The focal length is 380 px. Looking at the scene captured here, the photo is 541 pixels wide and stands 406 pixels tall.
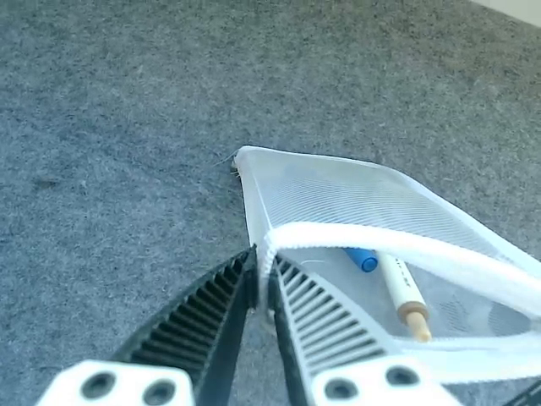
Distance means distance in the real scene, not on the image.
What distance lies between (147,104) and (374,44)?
216 millimetres

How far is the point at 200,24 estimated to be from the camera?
34.7cm

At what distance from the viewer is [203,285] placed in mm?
115

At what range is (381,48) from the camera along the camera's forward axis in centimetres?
36.1

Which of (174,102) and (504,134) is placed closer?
(174,102)

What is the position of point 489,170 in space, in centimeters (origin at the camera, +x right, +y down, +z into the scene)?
(19.2, -2.9, 33.6)

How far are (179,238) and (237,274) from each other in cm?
17.3

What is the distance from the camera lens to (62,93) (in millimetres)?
312

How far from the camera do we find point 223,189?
0.996 ft

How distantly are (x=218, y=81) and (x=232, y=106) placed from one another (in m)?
0.03

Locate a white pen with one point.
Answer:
(401, 292)

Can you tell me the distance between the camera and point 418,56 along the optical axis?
36.3 centimetres

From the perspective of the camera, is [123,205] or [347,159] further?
[347,159]

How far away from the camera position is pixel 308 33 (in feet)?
1.17

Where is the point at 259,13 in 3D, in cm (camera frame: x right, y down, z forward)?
(-1.0, -17.7, 35.7)

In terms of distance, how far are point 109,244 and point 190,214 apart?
0.204 feet

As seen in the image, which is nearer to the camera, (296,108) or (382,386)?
(382,386)

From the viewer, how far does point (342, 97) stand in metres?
0.34
